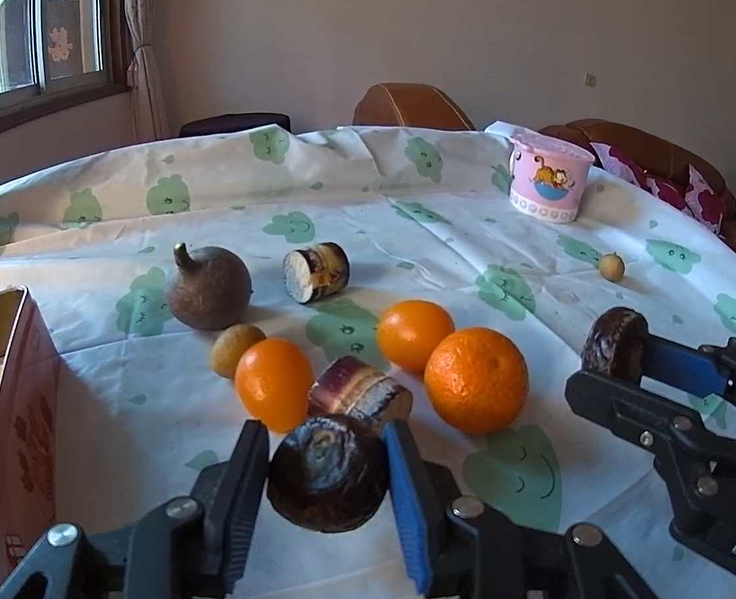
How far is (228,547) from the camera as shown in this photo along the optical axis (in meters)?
0.065

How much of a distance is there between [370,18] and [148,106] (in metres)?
1.392

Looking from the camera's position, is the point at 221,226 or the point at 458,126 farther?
the point at 458,126

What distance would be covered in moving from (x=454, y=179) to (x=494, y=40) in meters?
2.354

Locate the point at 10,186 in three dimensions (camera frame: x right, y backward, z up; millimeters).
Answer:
(-381, -298, 134)

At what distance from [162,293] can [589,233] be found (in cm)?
43.1

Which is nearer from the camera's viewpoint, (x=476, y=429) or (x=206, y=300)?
(x=476, y=429)

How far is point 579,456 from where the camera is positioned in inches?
6.28

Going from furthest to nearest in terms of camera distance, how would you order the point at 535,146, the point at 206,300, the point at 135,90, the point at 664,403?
the point at 135,90 → the point at 535,146 → the point at 206,300 → the point at 664,403

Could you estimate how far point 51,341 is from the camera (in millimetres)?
172

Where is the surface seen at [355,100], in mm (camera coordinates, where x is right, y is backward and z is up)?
(-52, -2295, 1231)

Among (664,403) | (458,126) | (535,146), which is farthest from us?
(458,126)

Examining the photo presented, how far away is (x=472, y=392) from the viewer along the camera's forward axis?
0.154 m

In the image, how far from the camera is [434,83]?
226.5 cm

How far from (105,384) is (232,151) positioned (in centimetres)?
29.7

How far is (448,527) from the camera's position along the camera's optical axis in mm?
74

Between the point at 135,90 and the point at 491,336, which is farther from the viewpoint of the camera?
the point at 135,90

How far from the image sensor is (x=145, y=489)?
0.418 feet

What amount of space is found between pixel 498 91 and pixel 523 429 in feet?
8.793

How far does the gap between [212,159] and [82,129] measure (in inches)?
66.41

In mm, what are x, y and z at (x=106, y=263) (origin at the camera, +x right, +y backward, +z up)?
(-197, -261, 31)

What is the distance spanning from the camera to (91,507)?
0.378ft

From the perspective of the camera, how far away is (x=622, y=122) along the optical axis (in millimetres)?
2405
